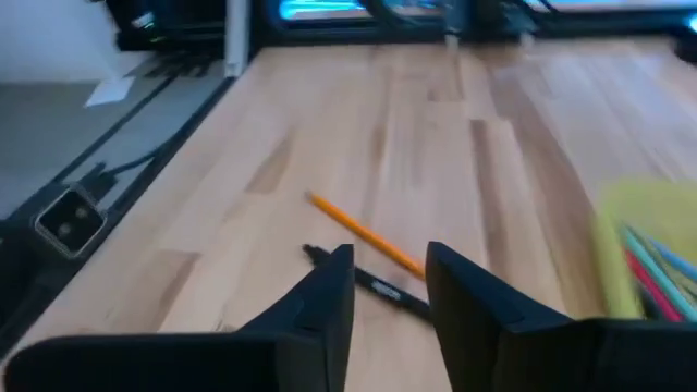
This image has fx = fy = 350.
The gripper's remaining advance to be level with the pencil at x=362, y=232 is 0.155 meters.
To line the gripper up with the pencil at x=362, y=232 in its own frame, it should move 0.005 meters to the left and 0.067 meters down.
